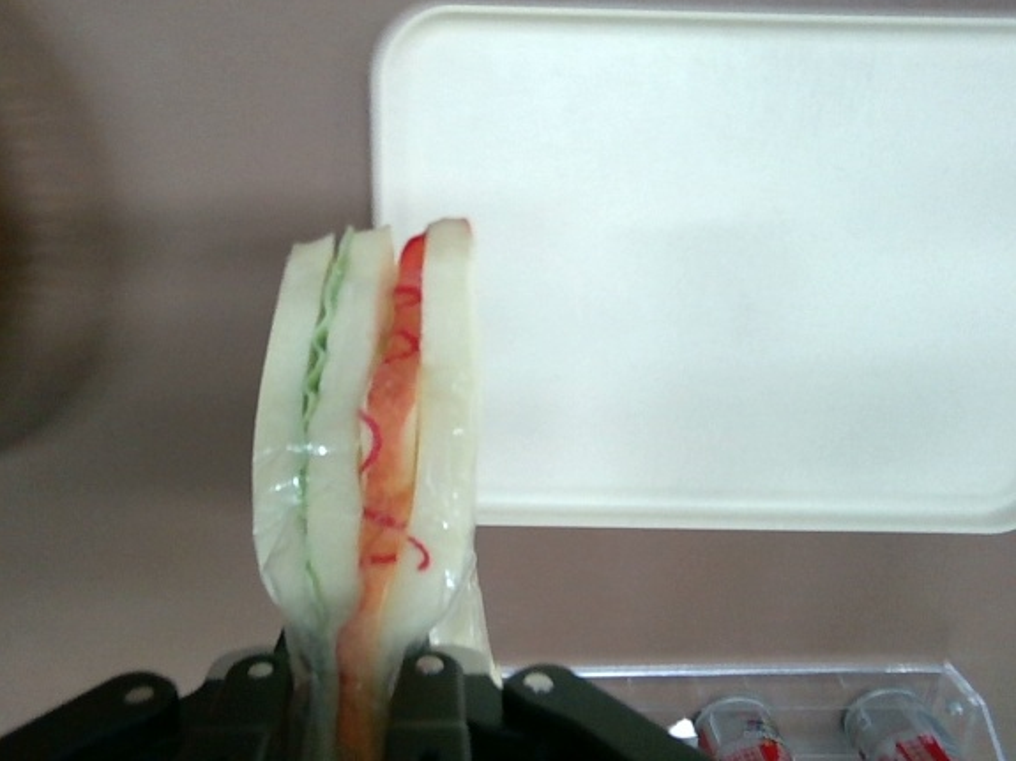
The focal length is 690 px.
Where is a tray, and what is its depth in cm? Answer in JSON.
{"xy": [743, 218], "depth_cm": 34.3}
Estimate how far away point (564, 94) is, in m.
0.33
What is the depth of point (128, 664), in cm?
43.6
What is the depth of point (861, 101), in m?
0.33
